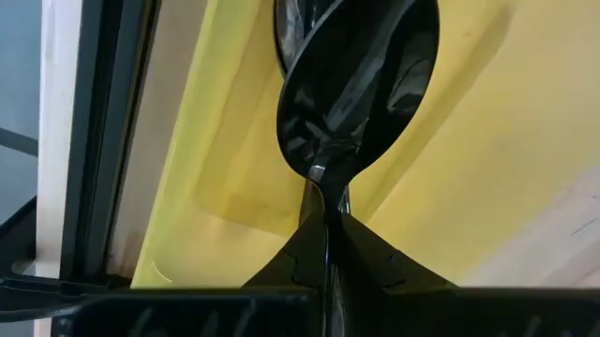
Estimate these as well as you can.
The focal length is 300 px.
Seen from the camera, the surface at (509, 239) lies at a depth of 216 mm.
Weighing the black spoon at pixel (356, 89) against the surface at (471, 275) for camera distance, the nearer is the black spoon at pixel (356, 89).
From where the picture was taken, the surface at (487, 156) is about 175 mm away.
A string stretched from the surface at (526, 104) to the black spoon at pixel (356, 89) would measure 137 mm.
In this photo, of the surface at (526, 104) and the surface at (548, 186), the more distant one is the surface at (548, 186).
